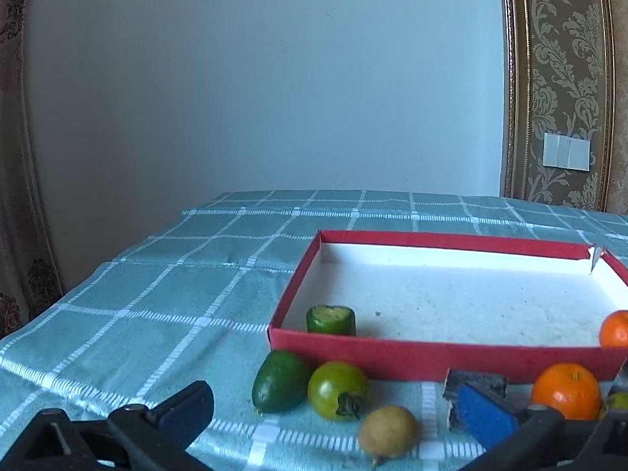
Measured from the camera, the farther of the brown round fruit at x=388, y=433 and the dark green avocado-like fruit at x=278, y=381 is the dark green avocado-like fruit.
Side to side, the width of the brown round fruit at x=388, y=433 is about 3.0cm.
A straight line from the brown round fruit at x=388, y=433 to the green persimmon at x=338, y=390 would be 3.7cm long.
